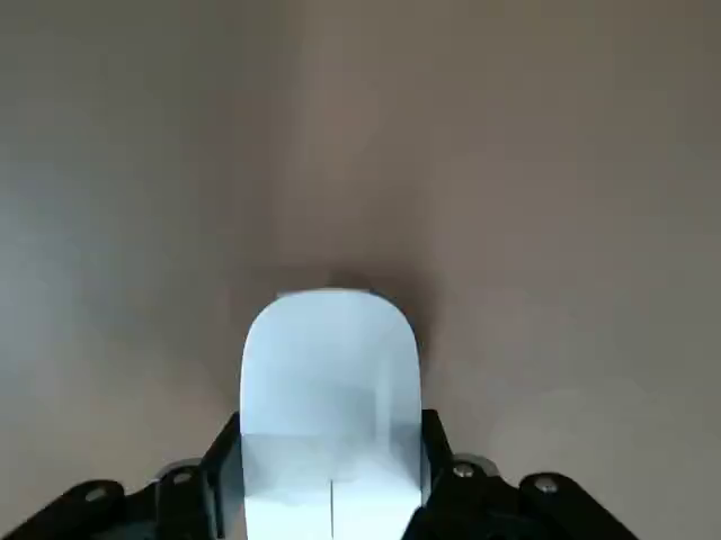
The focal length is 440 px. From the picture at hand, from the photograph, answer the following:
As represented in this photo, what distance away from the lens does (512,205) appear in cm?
14.9

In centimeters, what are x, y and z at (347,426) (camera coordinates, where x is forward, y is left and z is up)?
(13.1, 0.4, -4.7)

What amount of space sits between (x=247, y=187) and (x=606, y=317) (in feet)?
0.442

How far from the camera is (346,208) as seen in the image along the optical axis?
151 millimetres

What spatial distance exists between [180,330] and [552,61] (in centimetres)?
15.8

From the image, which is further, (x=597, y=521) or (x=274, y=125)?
(x=274, y=125)

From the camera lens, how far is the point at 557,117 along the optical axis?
14.4 cm

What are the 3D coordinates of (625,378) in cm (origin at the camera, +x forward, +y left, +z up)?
(15.8, -9.6, -3.9)

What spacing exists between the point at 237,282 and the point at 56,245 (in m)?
0.066

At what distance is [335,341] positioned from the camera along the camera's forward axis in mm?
132

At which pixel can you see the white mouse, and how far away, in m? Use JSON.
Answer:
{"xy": [330, 405], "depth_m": 0.131}

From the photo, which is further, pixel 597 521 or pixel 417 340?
pixel 417 340

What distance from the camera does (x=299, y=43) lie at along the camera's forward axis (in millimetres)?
142

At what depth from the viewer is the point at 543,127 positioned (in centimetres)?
14.5

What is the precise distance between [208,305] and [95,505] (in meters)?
0.074

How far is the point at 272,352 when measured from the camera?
13.2 cm

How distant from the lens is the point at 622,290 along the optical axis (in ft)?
0.501
